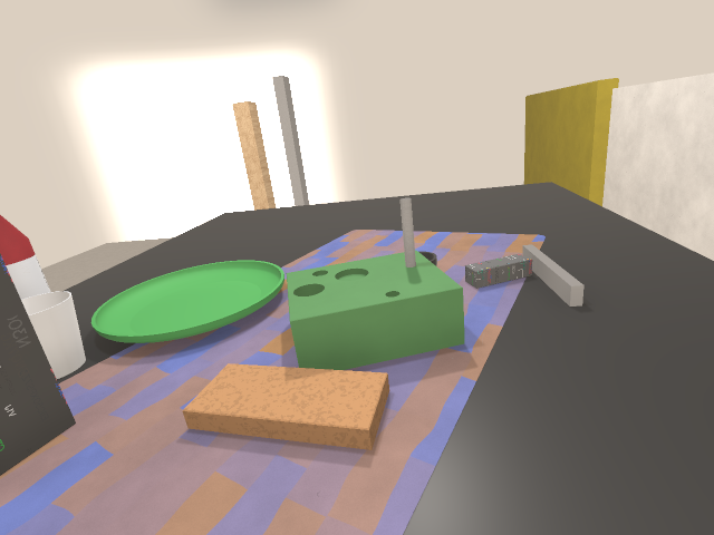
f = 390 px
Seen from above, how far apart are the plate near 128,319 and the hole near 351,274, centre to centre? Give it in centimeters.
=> about 22 centimeters
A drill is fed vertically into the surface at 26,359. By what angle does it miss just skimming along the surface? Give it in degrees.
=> about 0°
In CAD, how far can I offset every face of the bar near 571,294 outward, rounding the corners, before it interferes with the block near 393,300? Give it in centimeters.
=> about 12 centimeters
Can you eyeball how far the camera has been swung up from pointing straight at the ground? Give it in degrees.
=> about 71°
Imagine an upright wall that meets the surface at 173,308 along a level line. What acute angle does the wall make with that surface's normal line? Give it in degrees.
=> about 0°
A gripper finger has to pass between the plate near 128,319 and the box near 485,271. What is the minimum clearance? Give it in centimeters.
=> about 22 centimeters
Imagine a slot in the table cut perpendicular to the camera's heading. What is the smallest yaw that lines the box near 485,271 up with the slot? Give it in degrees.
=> about 15°
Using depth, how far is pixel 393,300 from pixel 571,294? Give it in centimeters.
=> about 19 centimeters
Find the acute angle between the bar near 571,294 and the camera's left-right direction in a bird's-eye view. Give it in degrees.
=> about 87°
